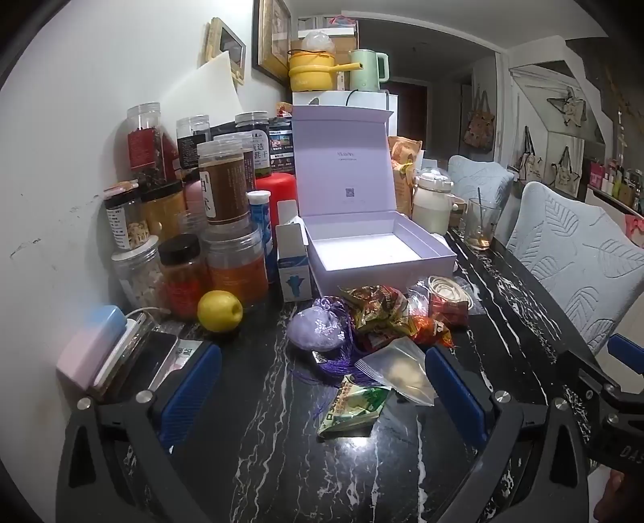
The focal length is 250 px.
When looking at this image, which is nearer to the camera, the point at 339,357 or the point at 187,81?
the point at 339,357

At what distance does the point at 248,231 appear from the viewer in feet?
1.00

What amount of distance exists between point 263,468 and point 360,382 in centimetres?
12.6

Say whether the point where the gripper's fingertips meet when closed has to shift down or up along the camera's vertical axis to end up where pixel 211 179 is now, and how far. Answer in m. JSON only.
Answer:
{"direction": "up", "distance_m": 0.144}

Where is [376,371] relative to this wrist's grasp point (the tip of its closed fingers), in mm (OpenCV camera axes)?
(56, 64, 97)

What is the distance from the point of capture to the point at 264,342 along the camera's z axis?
286 millimetres

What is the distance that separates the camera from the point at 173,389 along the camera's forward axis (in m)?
0.07

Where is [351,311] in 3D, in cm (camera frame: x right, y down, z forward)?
(3.7, 4.6, 28.7)

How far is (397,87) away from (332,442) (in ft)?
14.01

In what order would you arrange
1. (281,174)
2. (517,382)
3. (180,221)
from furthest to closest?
(281,174) > (180,221) > (517,382)

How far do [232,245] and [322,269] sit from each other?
124mm

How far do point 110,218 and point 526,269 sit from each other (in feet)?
2.61

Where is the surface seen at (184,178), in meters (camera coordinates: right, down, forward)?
(-0.227, -0.156, 0.347)

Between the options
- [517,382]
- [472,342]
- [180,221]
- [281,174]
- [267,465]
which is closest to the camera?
[267,465]

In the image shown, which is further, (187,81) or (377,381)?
(187,81)

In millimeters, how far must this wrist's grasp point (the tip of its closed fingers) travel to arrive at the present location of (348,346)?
153

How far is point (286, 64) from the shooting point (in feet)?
2.85

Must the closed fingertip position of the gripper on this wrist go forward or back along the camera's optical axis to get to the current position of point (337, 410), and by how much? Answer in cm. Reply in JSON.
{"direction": "forward", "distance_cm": 6.4}

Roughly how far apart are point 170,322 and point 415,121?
4183 millimetres

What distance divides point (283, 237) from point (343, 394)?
0.637 feet

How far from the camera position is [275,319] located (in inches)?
12.73

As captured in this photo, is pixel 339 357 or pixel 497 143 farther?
pixel 497 143

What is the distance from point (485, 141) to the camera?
5.438 feet

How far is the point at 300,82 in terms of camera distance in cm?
90.4

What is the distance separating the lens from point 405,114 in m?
3.17

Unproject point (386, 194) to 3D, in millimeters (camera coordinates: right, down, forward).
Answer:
(148, -177, 526)

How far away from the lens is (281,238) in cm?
30.2
